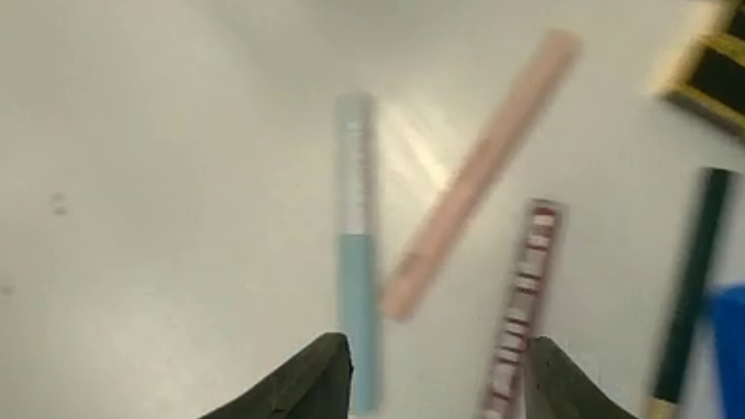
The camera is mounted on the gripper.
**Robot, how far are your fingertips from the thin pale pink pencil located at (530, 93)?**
7.0 inches

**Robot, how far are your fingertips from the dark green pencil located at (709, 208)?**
7.3 inches

